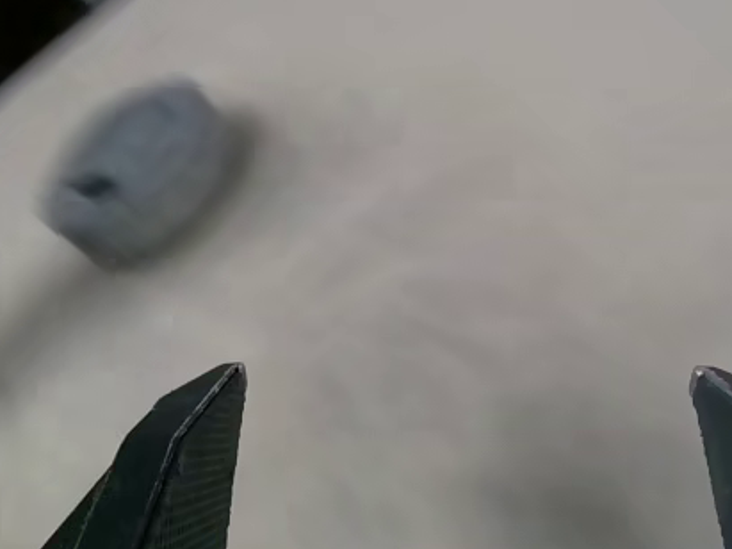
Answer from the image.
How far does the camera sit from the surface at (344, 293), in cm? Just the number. 22.1
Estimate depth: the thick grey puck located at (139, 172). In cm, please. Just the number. 30.3
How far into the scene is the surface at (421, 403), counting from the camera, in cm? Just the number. 17.8
